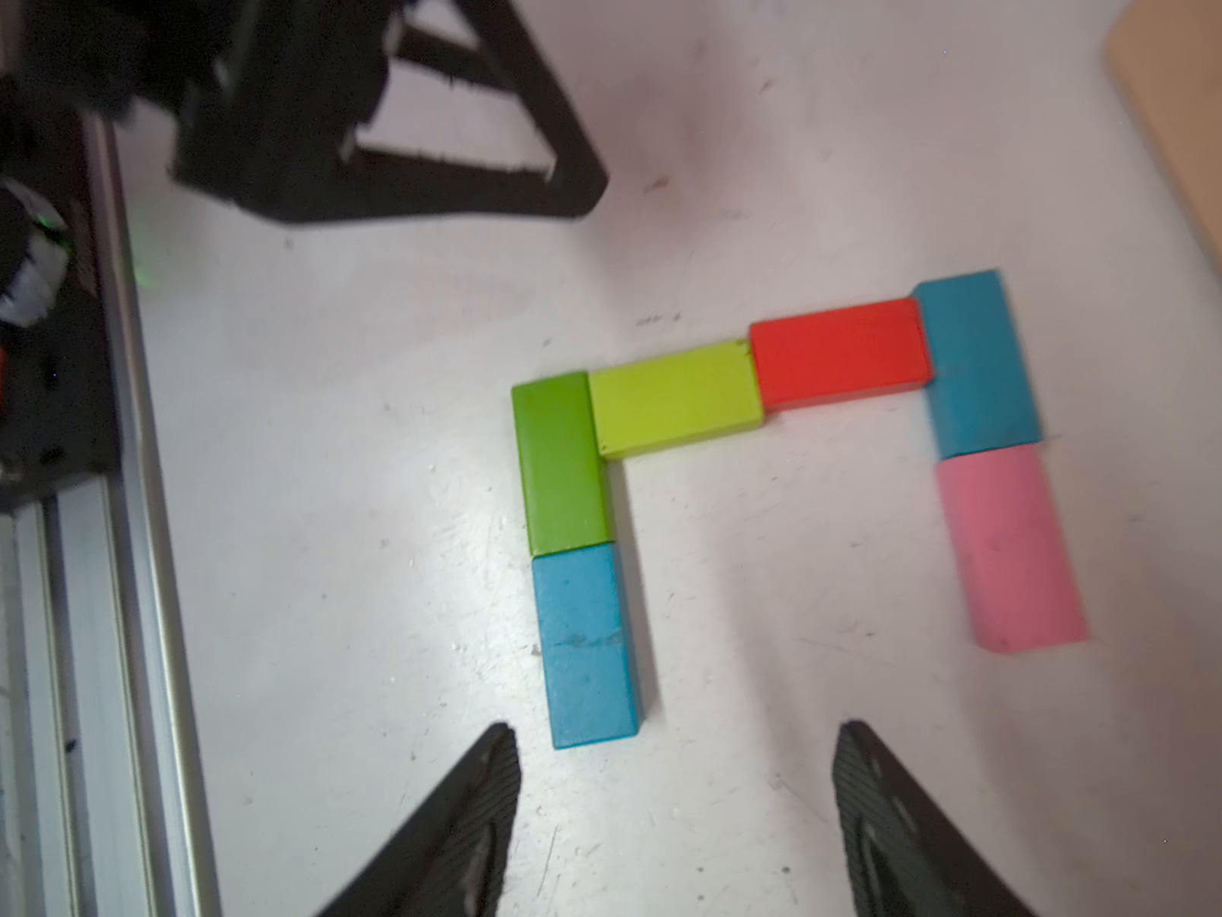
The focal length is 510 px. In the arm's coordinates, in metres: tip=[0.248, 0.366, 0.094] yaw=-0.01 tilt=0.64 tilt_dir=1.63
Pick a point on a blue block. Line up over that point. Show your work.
Blue block: pixel (577, 578)
Where the gripper would land: (700, 659)
Gap right in the image ≈ -0.041 m
Gap up in the image ≈ 0.026 m
Image right, in the arm's axes = (cos(yaw), sin(yaw)) = (cos(-0.01), sin(-0.01)) = (1.000, -0.010)
Image up, in the arm's axes = (-sin(yaw), cos(yaw)) = (0.010, 1.000)
Move = gap right * image right + gap up * image up = -0.041 * (1.000, -0.010) + 0.026 * (0.010, 1.000) = (-0.041, 0.026) m
New position = tip + move = (0.248, 0.366) + (-0.041, 0.026) = (0.207, 0.392) m
Length of the move = sqrt((-0.041)^2 + 0.026^2) = 0.049 m
Already lined up (within 0.02 m)? 0.049 >= 0.02, so no
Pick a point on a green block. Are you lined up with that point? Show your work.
Green block: pixel (674, 399)
Where the gripper would land: (700, 659)
Gap right in the image ≈ -0.009 m
Gap up in the image ≈ 0.084 m
Image right, in the arm's axes = (cos(yaw), sin(yaw)) = (cos(-0.01), sin(-0.01)) = (1.000, -0.010)
Image up, in the arm's axes = (-sin(yaw), cos(yaw)) = (0.010, 1.000)
Move = gap right * image right + gap up * image up = -0.009 * (1.000, -0.010) + 0.084 * (0.010, 1.000) = (-0.008, 0.084) m
New position = tip + move = (0.248, 0.366) + (-0.008, 0.084) = (0.240, 0.450) m
Length of the move = sqrt((-0.008)^2 + 0.084^2) = 0.084 m
Lined up (within 0.02 m)? 0.084 >= 0.02, so no
